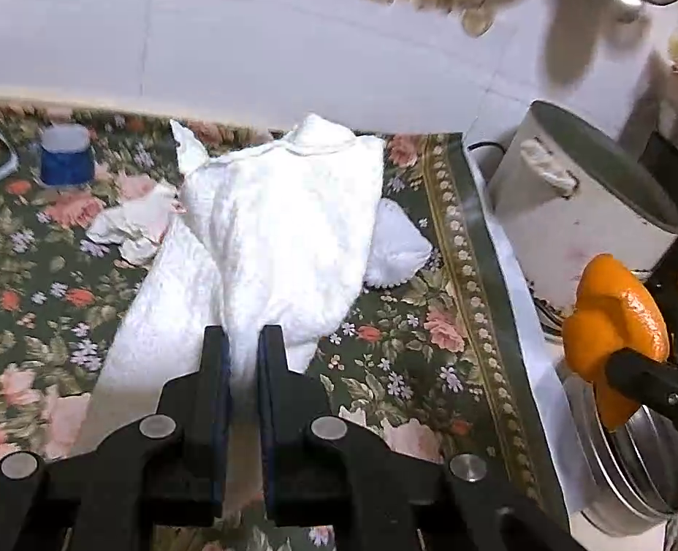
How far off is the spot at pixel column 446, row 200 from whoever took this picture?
roughly 50.6 cm
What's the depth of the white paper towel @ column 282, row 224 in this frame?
roughly 14.2 cm
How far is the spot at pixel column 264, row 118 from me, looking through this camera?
roughly 51.4 cm
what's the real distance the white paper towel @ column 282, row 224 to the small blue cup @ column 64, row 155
roughly 35.8 cm
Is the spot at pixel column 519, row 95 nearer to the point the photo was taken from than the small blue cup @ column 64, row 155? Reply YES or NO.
NO
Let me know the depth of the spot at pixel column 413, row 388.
roughly 38.3 cm
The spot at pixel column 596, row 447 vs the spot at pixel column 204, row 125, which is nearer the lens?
the spot at pixel column 596, row 447
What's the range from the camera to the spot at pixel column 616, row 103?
roughly 56.9 cm
